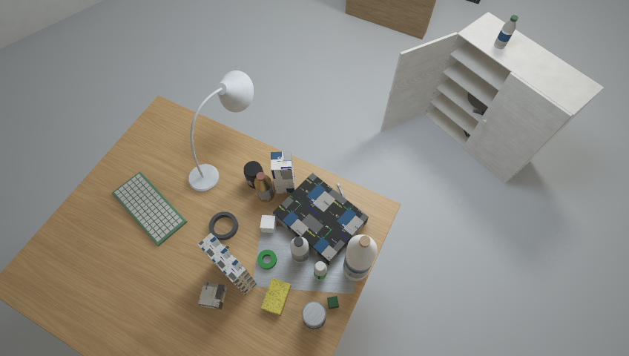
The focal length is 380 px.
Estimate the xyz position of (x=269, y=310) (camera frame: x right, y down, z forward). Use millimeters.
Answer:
(-145, 428, 1219)

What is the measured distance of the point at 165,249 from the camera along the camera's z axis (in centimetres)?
135.1

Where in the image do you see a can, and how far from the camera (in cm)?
[314, 315], 113.8 cm

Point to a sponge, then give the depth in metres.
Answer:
(276, 297), 1.238 metres

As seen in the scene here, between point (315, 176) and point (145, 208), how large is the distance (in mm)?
644

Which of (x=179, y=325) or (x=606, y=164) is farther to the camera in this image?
(x=606, y=164)

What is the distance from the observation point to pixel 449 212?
2144mm

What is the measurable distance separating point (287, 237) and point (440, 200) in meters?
1.161

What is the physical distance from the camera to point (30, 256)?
1.345 m

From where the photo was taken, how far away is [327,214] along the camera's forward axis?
1.338 meters

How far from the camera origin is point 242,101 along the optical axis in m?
1.335

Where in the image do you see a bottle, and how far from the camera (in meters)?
[300,249], 1.212 meters

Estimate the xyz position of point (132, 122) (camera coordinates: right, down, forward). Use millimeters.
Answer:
(-1186, -360, 2458)

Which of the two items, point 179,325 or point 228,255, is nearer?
point 228,255

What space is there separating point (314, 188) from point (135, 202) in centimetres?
67.6

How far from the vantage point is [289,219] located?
1332mm

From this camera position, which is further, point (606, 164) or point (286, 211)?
point (606, 164)

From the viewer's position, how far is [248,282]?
1.202 m

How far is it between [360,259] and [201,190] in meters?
0.694

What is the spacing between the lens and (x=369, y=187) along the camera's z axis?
7.294 feet
